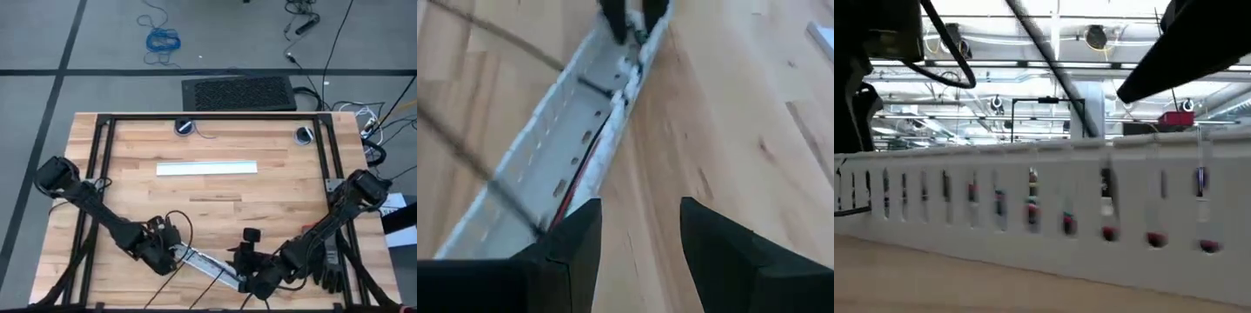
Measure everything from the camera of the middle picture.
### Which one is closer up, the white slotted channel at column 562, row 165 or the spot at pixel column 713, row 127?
white slotted channel at column 562, row 165

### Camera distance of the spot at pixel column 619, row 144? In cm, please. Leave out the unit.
23.0

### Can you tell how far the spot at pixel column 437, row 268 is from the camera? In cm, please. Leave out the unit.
3.5

